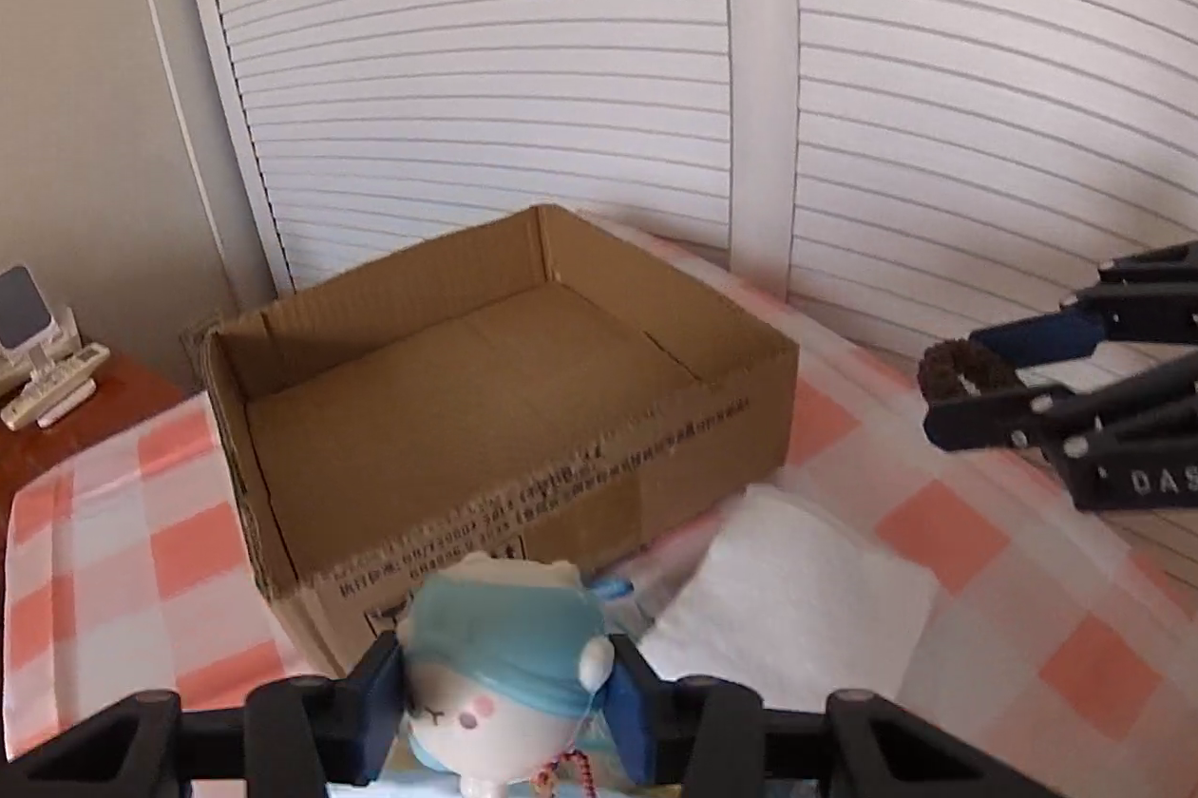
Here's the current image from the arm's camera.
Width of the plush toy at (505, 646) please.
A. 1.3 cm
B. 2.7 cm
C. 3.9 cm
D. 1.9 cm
C
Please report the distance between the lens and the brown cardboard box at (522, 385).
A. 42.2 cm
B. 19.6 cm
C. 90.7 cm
A
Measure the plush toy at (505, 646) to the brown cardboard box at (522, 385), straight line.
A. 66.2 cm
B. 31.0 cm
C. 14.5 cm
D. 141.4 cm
B
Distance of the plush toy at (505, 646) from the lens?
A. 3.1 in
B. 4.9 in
B
